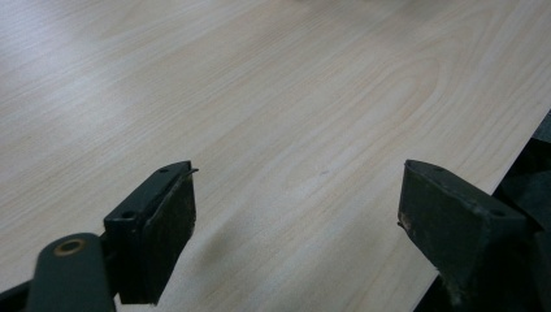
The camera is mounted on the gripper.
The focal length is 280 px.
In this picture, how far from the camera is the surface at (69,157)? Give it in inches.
Maybe 6 inches.
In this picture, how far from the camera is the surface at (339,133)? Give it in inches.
Maybe 6 inches.
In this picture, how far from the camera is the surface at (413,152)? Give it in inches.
Maybe 5 inches.
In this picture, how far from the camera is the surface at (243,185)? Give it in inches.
Maybe 5 inches.
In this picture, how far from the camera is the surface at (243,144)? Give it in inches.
Maybe 6 inches.
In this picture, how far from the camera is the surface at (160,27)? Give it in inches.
Maybe 8 inches.
